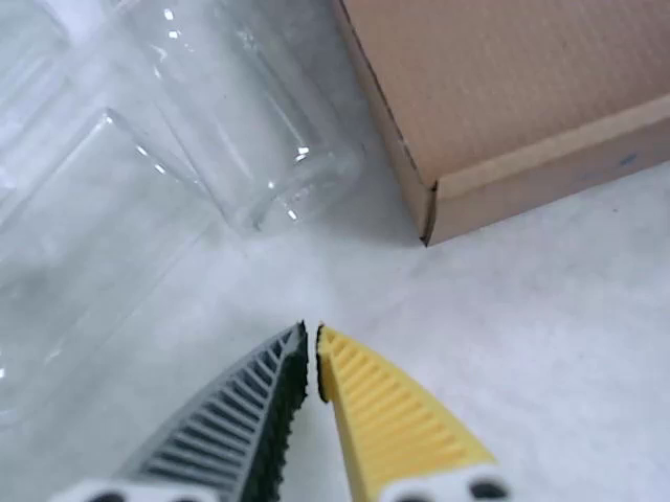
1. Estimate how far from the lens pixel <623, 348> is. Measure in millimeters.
about 152 mm
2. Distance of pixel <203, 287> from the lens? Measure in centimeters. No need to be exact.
about 17 cm
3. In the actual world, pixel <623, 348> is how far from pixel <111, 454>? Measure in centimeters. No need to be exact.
about 18 cm
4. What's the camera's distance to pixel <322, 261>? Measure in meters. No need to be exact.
about 0.17 m
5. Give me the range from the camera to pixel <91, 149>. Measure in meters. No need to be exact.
about 0.18 m
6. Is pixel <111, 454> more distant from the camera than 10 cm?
yes
